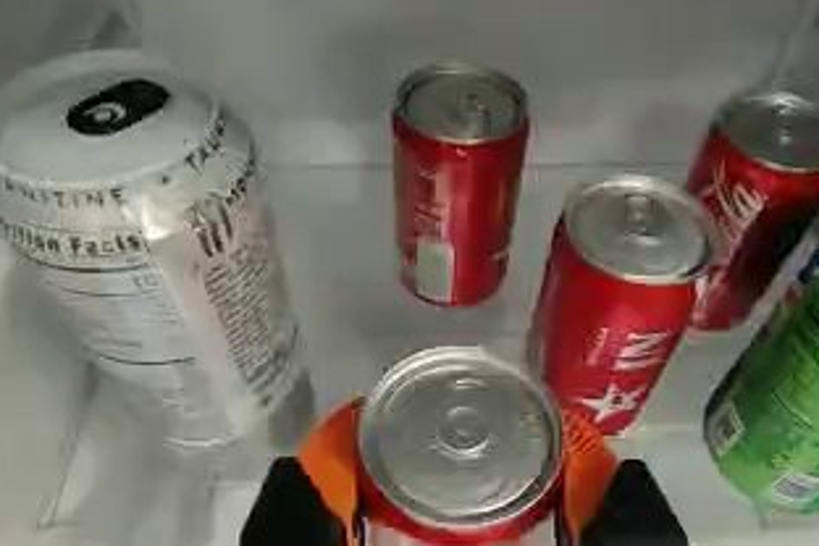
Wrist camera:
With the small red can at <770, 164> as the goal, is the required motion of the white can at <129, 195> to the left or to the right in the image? right
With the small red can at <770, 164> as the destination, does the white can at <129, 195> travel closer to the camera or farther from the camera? farther
